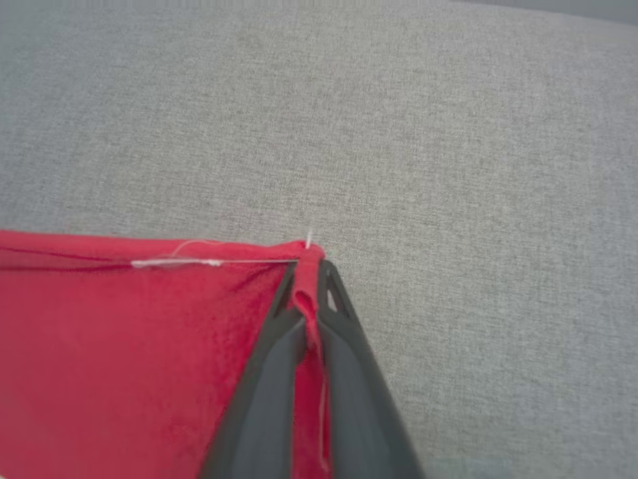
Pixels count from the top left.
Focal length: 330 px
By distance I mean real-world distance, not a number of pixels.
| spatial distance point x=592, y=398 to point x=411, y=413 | 80 mm. |
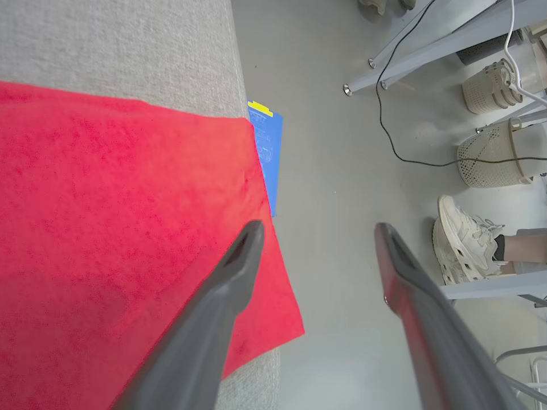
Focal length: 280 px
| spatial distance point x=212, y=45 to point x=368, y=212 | 710 mm. |
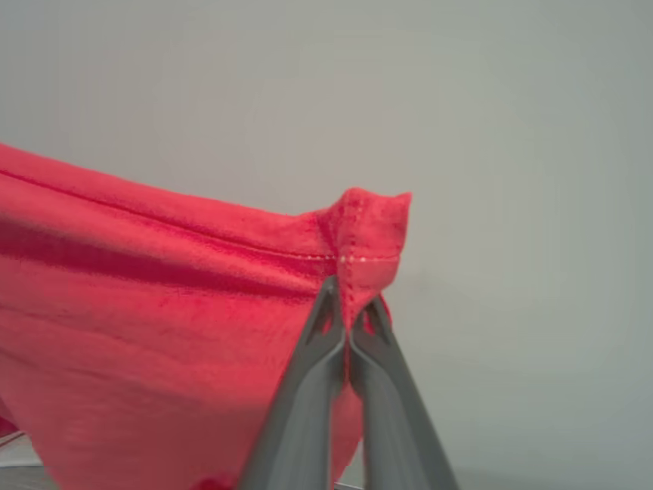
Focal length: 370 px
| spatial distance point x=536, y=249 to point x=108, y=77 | 319 mm. |
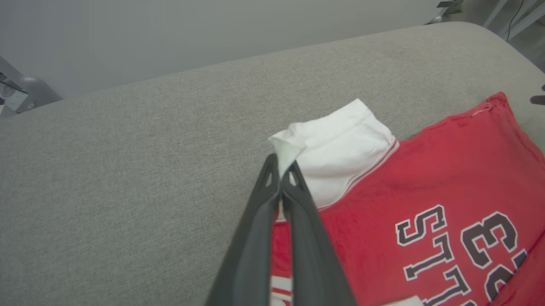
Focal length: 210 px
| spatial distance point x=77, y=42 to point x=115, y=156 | 355 mm. |
